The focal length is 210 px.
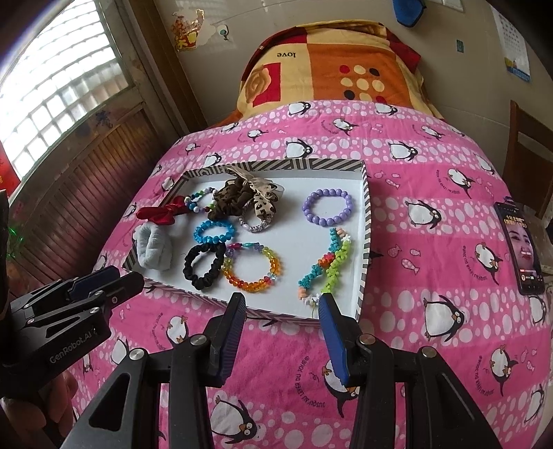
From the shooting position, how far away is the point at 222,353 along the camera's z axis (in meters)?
0.073

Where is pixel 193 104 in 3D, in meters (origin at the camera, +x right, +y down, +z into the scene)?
(-0.354, -0.582, 0.690)

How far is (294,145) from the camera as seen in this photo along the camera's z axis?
37.6cm

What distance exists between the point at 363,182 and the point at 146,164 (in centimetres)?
70.2

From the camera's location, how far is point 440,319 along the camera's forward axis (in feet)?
0.537

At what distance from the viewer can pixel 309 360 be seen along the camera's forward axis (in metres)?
0.180

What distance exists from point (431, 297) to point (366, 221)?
0.113 meters

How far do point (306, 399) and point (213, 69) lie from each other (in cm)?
94.8

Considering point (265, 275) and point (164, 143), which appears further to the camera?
point (164, 143)

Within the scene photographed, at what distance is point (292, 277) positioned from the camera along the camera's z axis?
0.234m

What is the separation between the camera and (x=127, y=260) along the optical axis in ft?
0.900

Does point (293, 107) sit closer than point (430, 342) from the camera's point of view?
No

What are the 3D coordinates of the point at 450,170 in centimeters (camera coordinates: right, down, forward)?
(28.6, -12.5, 25.3)

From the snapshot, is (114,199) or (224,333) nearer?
(224,333)

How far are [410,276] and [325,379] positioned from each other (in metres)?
0.140

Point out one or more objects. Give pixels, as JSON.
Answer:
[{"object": "purple bracelet", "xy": [327, 207]}, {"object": "long green-and-teal strand", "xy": [324, 264]}]

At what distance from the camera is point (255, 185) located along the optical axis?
0.292 m

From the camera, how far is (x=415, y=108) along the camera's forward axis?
35.4cm
